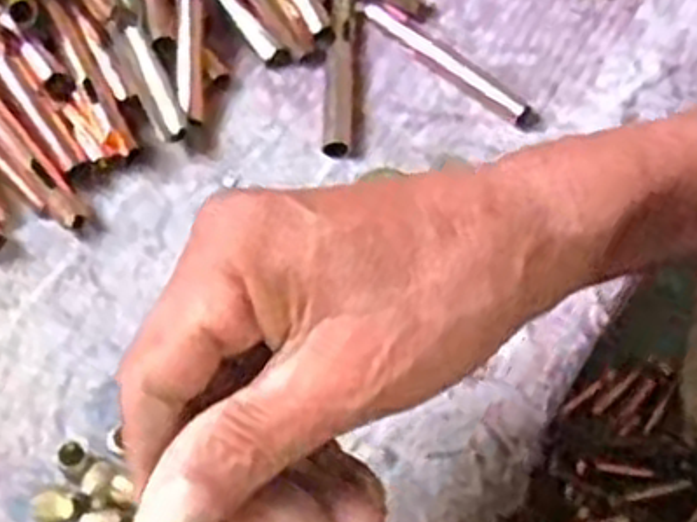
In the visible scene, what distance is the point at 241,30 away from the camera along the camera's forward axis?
0.499 m

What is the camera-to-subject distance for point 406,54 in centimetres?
49.8

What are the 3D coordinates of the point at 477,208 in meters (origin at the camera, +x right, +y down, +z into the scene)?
(0.032, -0.013, 0.288)

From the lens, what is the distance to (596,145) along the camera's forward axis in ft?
1.007

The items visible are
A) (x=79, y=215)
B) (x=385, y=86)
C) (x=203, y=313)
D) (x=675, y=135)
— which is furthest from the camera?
(x=385, y=86)

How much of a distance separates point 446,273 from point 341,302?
2.7 cm

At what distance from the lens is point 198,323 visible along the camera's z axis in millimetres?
279

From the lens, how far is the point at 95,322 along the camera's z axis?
0.427 m

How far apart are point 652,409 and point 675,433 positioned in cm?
2.7

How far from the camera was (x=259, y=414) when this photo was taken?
0.912 ft

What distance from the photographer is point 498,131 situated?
480 millimetres

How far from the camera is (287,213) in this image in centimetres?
28.1

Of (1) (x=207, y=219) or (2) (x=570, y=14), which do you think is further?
(2) (x=570, y=14)

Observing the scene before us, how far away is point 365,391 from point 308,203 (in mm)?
49

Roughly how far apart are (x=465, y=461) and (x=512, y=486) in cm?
1.9

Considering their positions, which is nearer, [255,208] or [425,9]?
[255,208]

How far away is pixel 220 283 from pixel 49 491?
5.91 inches

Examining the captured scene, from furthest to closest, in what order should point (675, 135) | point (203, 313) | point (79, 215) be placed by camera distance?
point (79, 215) → point (675, 135) → point (203, 313)

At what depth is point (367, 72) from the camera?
494 mm

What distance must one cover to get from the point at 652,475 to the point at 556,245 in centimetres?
69.5

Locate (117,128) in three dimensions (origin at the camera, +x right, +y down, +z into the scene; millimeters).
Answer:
(-92, -53, 456)

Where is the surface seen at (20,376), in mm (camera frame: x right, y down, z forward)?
(-120, 42, 414)

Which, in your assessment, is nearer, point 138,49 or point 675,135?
point 675,135
